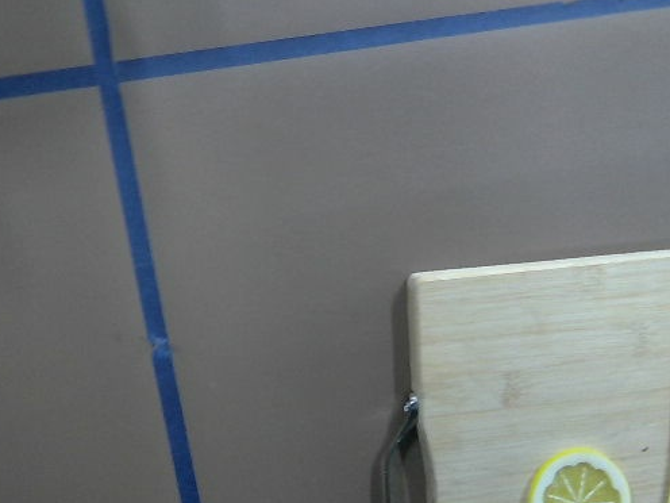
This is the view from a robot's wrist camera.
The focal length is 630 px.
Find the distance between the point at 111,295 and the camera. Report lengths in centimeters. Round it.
About 31 cm.
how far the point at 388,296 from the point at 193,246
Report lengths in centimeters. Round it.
About 10 cm.
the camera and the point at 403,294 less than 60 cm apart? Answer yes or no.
Yes.
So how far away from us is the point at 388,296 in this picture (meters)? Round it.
About 0.33 m.
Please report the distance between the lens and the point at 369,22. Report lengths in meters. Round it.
About 0.32 m.
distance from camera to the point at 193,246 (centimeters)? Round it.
About 31 cm.
